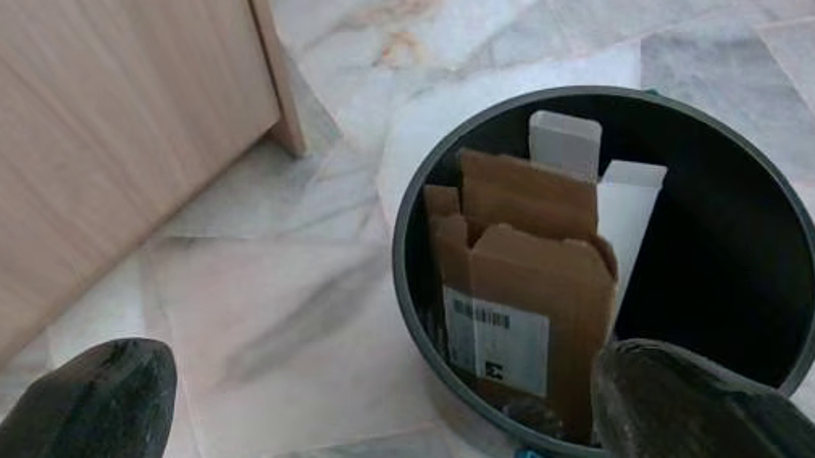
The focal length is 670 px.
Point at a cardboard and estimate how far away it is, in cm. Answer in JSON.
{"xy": [528, 268], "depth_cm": 48.5}
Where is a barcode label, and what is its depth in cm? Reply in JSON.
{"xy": [496, 341], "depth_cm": 56.4}
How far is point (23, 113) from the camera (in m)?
0.524
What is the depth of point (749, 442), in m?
0.067
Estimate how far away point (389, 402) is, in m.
0.737
